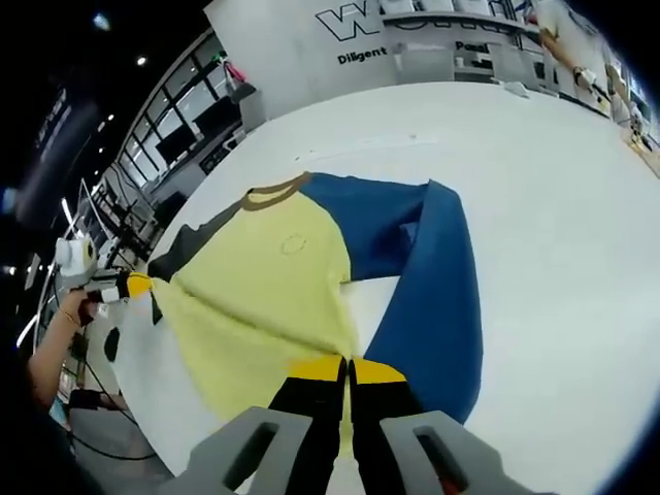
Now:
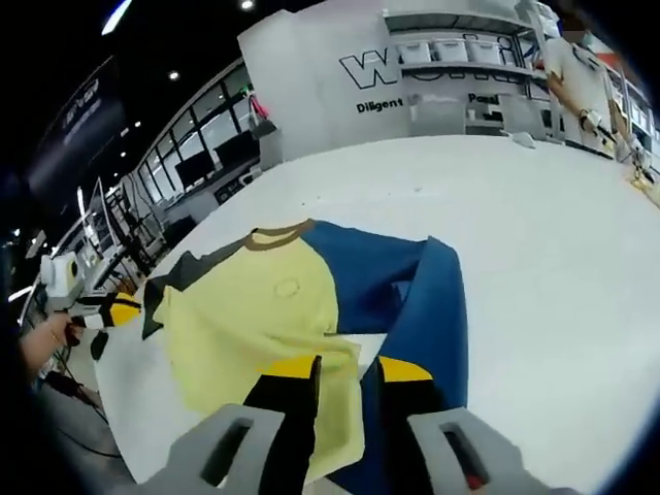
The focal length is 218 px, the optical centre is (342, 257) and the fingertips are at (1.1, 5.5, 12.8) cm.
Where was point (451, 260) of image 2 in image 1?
[453, 203]
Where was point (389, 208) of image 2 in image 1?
[385, 155]
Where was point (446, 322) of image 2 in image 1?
[453, 268]
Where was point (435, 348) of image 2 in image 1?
[445, 297]
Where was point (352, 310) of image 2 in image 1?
[363, 256]
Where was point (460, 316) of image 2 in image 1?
[467, 257]
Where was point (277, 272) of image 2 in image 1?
[280, 229]
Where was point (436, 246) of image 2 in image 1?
[438, 190]
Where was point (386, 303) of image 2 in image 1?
[395, 246]
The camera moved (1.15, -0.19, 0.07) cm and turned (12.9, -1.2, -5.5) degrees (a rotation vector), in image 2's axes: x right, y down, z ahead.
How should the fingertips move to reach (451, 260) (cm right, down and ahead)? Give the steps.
Match in image 1: (453, 203)
Lens distortion: too large to triangulate
Depth by eye ≈ 18.3 cm
Right of the camera ≈ 10.0 cm
Down from the camera ≈ 0.2 cm
From the fingertips = (right, down, depth) - fingertips = (10.0, 0.2, 18.3) - (1.1, 5.5, 12.8) = (8.9, -5.3, 5.5) cm
Would the fingertips close on that exact spot? no
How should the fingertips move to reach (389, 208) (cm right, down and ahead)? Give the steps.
Match in image 1: (385, 155)
Lens distortion: small
With the camera's turn undone = (385, 155) rotated by (-12.9, 1.2, 5.5) degrees = (393, 214)
Shift in y = 214 - 208 = 6 px, too small to triangulate
Depth by eye ≈ 33.4 cm
Right of the camera ≈ 7.4 cm
Down from the camera ≈ -7.8 cm
From the fingertips = (right, down, depth) - fingertips = (7.4, -7.8, 33.4) - (1.1, 5.5, 12.8) = (6.3, -13.3, 20.6) cm
Would the fingertips close on that exact spot? no
